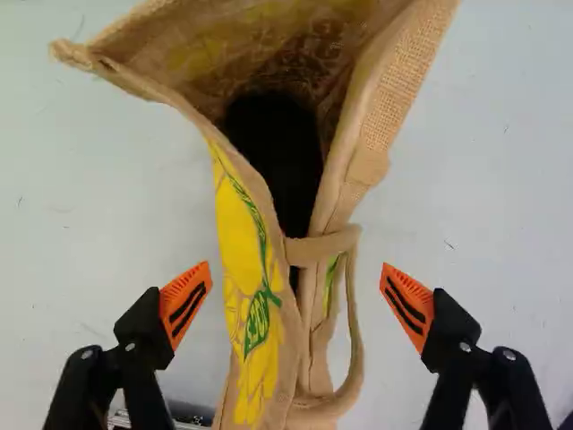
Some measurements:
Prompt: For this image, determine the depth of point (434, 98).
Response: It's 40.5 centimeters away.

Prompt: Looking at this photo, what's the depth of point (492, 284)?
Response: Roughly 49.1 centimeters from the viewpoint.

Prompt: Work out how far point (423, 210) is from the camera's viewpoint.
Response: It's 44.8 centimeters away.

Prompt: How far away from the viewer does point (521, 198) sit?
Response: Estimated at 45.5 centimeters.

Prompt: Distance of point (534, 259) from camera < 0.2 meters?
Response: No.

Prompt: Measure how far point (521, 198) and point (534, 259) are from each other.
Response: Looks like 15.7 centimeters.

